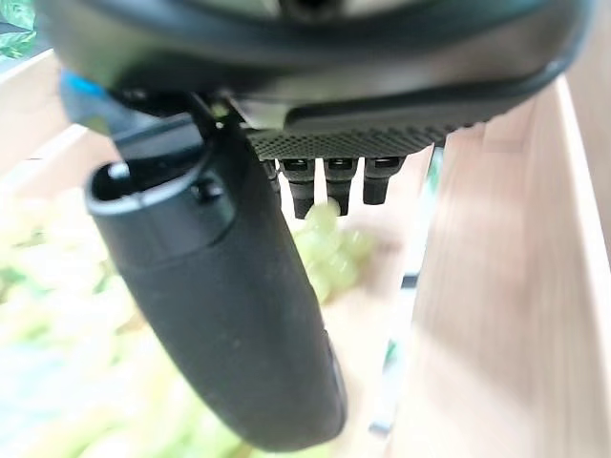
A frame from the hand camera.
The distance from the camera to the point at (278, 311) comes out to 7.1 centimetres.
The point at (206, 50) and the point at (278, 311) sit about 5.5 centimetres from each other.
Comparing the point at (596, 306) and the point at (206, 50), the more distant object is the point at (596, 306).
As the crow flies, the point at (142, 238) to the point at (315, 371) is 6.8 centimetres.
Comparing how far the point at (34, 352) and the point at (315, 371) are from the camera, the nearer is the point at (315, 371).
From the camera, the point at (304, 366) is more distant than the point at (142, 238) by 3.5 centimetres.
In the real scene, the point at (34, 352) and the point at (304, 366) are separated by 17.1 centimetres, point to point.
